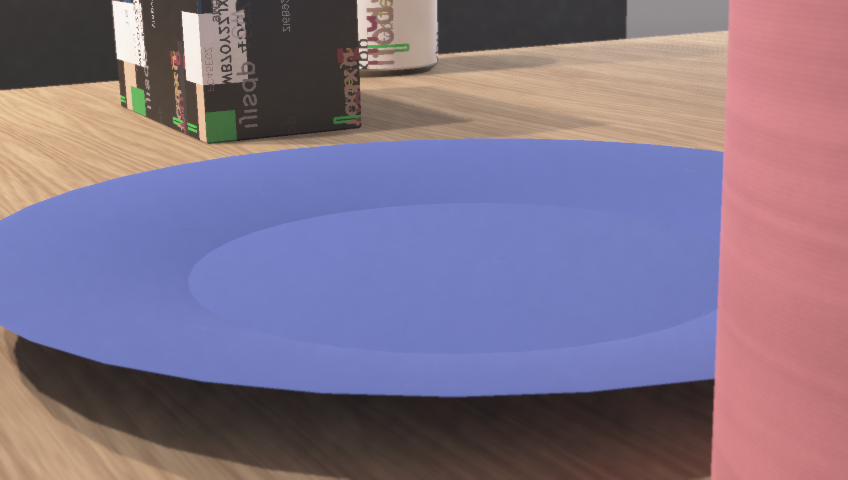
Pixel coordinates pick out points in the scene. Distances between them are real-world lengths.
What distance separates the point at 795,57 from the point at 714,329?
102 mm

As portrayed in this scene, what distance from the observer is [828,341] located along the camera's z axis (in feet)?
0.397

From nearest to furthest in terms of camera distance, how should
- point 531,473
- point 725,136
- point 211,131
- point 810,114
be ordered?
point 810,114, point 725,136, point 531,473, point 211,131

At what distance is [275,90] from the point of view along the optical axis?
0.487 metres

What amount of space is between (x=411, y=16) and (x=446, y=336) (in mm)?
465

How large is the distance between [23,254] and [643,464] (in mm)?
148

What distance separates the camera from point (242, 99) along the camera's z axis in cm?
48.1

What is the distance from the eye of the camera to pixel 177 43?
19.43 inches

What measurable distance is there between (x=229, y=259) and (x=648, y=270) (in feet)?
0.324

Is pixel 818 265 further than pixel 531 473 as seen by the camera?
No

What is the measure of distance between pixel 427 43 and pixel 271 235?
15.46 inches

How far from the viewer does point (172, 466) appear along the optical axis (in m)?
0.190

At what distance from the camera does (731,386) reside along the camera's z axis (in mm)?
141

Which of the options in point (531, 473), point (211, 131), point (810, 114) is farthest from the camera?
point (211, 131)

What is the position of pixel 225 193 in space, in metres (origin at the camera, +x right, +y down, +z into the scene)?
(-0.054, -0.013, 0.337)

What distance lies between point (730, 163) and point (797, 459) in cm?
3.4

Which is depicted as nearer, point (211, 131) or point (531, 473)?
point (531, 473)

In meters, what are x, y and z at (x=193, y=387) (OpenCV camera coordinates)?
(-0.042, 0.027, 0.223)

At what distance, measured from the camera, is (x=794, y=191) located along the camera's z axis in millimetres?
123

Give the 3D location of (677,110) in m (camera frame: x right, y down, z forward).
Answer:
(0.111, -0.057, 0.538)

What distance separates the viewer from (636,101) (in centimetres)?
56.8

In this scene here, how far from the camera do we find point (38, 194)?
0.393 metres
